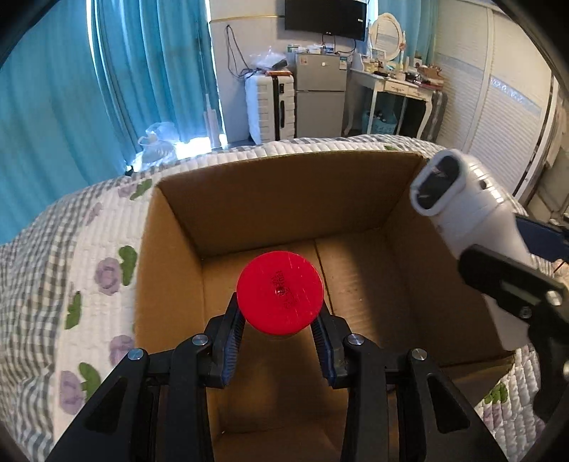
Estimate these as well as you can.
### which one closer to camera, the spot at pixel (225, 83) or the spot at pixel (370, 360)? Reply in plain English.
Of the spot at pixel (225, 83) and the spot at pixel (370, 360), the camera is closer to the spot at pixel (370, 360).

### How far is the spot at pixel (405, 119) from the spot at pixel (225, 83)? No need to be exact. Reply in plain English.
distance from the spot at pixel (405, 119) to the spot at pixel (225, 83) is roughly 182 cm

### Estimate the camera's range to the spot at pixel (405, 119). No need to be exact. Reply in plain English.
The spot at pixel (405, 119) is at a depth of 174 cm.

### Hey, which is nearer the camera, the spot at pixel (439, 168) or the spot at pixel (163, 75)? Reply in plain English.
The nearer to the camera, of the spot at pixel (439, 168) and the spot at pixel (163, 75), is the spot at pixel (439, 168).

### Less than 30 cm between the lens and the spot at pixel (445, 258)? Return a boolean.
true

